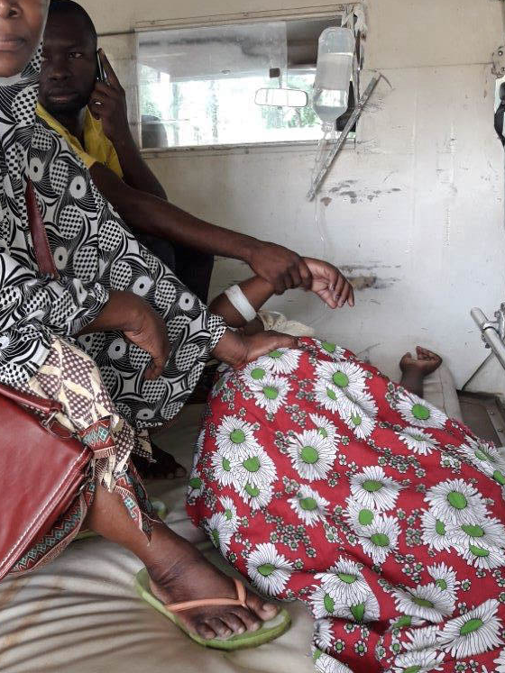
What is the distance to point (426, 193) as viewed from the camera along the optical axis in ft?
10.1

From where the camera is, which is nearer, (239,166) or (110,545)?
(110,545)

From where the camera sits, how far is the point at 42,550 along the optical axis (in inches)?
57.4

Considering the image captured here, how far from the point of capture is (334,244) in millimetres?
3150

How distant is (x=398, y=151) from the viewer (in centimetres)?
306

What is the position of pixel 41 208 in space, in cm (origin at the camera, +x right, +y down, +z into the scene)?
(-44, -27, 161)

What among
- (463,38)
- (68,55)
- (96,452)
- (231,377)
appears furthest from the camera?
(463,38)

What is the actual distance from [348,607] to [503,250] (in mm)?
1995

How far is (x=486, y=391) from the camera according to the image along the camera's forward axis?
122 inches

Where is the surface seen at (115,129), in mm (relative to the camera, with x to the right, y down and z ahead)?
(-435, -660, 2481)

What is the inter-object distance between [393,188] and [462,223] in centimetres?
30

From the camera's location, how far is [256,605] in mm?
1470

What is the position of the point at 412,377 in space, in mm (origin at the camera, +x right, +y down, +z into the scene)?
(604, 158, 2971)

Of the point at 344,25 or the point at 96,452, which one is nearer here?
the point at 96,452

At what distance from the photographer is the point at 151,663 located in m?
1.32

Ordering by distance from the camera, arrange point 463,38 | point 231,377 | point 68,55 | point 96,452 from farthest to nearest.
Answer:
point 463,38 → point 68,55 → point 231,377 → point 96,452

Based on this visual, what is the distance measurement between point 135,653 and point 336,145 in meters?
2.19

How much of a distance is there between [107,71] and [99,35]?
2.48 ft

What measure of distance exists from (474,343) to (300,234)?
2.66 ft

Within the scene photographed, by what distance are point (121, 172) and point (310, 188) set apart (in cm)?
89

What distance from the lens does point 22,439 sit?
4.41 feet

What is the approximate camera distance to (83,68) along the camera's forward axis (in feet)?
7.51

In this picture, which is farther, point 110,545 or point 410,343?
point 410,343
